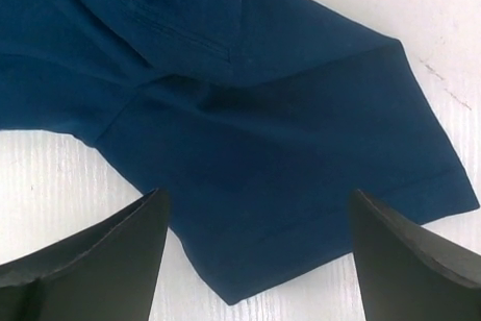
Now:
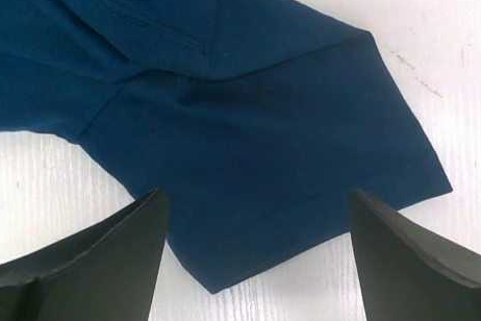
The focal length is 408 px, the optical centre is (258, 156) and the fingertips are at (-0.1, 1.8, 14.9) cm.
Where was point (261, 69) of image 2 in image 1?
[286, 77]
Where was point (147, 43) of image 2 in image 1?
[171, 49]
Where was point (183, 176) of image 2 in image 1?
[202, 185]
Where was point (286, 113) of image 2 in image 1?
[311, 122]
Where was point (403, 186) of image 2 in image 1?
[428, 201]
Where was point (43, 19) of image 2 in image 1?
[61, 19]
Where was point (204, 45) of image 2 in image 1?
[228, 51]
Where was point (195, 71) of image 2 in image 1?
[218, 78]
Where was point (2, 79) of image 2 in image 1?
[19, 79]
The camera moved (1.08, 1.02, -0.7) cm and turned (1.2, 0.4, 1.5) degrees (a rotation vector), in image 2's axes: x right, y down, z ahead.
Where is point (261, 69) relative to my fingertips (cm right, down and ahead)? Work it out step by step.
In image 1: (286, 77)
Lens distortion: small
With the camera's turn undone = (286, 77) rotated by (-1.2, -0.4, -1.5) degrees = (281, 85)
Disparity in x = 281 - 261 = 20 px
Pixels from centre = 281 - 258 = 23 px
Depth = (focal length * move right - pixels from centre * move ahead) / disparity = (408 * 1.08 - 23 * (-0.7)) / 20 = (440.64 - (-16.1)) / 20 = 456.74 / 20 = 22.8 cm
Right of the camera = (x - centre x) * depth / focal length = (261 - 258) * 22.8 / 408 = 0.2 cm
Down from the camera = (y - centre y) * depth / focal length = (69 - 156) * 22.8 / 408 = -4.9 cm
Offset = (right, down, depth) - fingertips = (0.2, -4.9, 22.8) - (-0.1, 1.8, 14.9) = (0.3, -6.7, 7.9) cm
Between the fingers? no
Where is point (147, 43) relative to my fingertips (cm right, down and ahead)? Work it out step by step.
In image 1: (171, 49)
Lens distortion: small
With the camera's turn undone = (171, 49) rotated by (-1.2, -0.4, -1.5) degrees = (166, 60)
Disparity in x = 166 - 147 = 19 px
Pixels from centre = 166 - 258 = -92 px
Depth = (focal length * move right - pixels from centre * move ahead) / disparity = (408 * 1.08 - (-92) * (-0.7)) / 19 = (440.64 - 64.4) / 19 = 376.24 / 19 = 19.8 cm
Right of the camera = (x - centre x) * depth / focal length = (147 - 258) * 19.8 / 408 = -5.4 cm
Down from the camera = (y - centre y) * depth / focal length = (43 - 156) * 19.8 / 408 = -5.5 cm
Offset = (right, down, depth) - fingertips = (-5.4, -5.5, 19.8) - (-0.1, 1.8, 14.9) = (-5.3, -7.3, 4.9) cm
Between the fingers? no
